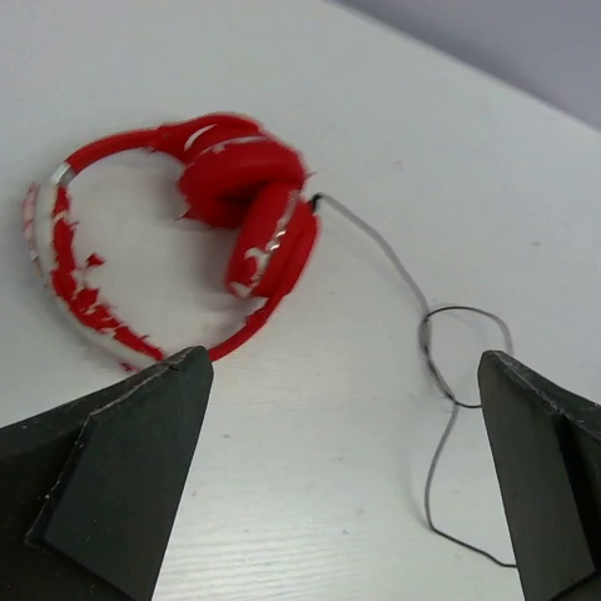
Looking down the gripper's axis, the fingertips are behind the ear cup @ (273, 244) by 6.2 inches.
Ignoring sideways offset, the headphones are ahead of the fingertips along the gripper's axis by 7.6 inches.
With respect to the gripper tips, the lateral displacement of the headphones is 3.0 inches left.
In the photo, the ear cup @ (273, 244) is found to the left of the gripper.
